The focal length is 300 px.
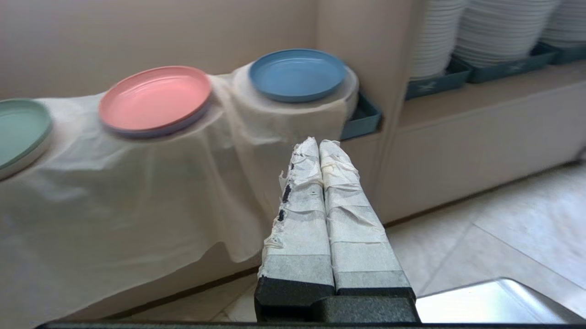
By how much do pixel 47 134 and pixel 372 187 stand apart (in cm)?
64.8

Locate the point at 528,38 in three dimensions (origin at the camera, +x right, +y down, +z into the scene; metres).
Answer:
(0.569, -0.315, 0.714)

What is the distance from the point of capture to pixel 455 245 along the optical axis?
0.88m

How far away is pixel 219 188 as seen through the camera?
0.52 metres

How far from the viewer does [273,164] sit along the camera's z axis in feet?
1.80

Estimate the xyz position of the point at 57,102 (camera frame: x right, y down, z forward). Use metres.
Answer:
(-0.457, -0.128, 0.570)

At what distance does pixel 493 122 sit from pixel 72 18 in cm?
96.3

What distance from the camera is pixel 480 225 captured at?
0.93 metres

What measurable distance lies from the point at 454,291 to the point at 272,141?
1.420 ft

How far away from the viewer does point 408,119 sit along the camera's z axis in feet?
2.11

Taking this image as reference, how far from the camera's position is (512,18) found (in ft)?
2.19

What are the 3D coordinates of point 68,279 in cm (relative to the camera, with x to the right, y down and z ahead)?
(-36.4, 18.0, 47.5)

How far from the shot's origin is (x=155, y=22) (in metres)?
0.64

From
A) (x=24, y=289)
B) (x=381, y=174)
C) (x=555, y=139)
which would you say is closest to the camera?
(x=24, y=289)

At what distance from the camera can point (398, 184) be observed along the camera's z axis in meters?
0.76

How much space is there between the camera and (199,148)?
49.6 centimetres

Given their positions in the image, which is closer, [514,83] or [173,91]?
[173,91]

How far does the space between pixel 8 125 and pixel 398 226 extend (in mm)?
946

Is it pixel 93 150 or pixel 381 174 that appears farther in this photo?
pixel 381 174

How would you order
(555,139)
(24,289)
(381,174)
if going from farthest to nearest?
(555,139), (381,174), (24,289)

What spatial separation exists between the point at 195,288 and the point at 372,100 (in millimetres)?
638

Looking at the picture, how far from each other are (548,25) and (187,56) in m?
0.94

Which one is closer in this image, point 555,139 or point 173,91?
point 173,91
